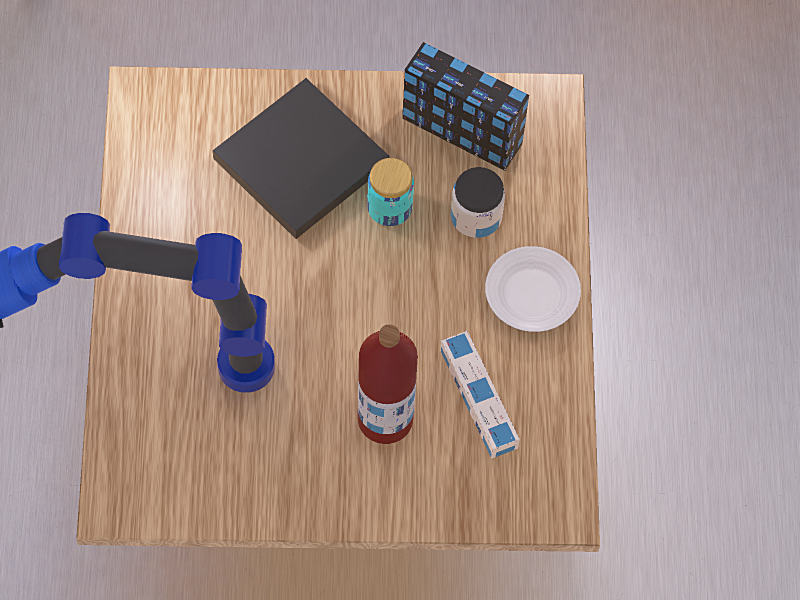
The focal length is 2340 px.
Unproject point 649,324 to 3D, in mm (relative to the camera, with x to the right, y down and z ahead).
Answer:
(479, 47, 4504)

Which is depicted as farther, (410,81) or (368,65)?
(368,65)

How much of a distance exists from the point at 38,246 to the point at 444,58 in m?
0.76

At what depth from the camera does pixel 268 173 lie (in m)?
3.86

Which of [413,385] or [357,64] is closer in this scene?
[413,385]

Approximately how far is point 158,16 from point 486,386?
145.4 cm

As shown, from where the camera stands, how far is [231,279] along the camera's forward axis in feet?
11.10

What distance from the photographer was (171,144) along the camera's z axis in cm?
391.2

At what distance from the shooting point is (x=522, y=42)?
4780mm

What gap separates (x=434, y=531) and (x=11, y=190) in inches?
55.04

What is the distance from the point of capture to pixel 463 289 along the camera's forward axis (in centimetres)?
380.5

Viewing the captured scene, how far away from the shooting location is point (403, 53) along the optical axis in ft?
15.62

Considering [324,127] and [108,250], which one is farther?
[324,127]

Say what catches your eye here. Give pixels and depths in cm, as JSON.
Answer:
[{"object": "jar", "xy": [477, 202], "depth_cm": 376.6}]

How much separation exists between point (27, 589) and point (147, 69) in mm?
982

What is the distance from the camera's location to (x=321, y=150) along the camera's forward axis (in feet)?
12.73

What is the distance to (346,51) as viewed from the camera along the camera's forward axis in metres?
4.76

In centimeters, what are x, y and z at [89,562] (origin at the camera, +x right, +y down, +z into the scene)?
(-56.5, 47.7, 426.3)
